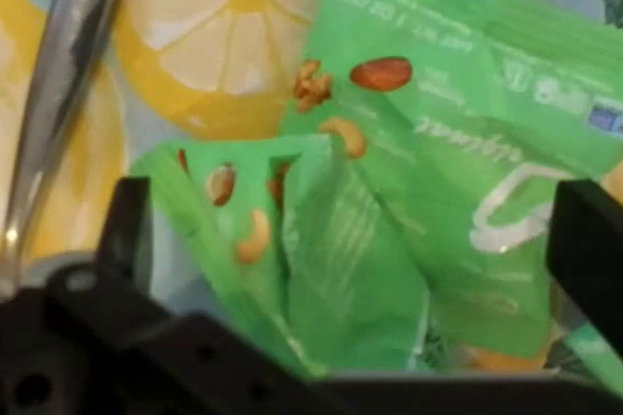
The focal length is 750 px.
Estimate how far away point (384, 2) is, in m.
0.184
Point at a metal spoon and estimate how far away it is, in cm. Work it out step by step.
Pixel: (80, 19)
Edges: (39, 46), (96, 64)
Size in pixels = sqrt((96 - 39)^2 + (64 - 46)^2) = 60 px
Physical size: about 1.6 cm
Depth = focal length * physical size / size in pixels = 750 * 1.6 / 60 = 20.0 cm
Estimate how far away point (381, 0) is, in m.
0.184
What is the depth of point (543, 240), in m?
0.183
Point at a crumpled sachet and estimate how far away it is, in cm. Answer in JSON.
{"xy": [274, 255], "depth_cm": 17.3}
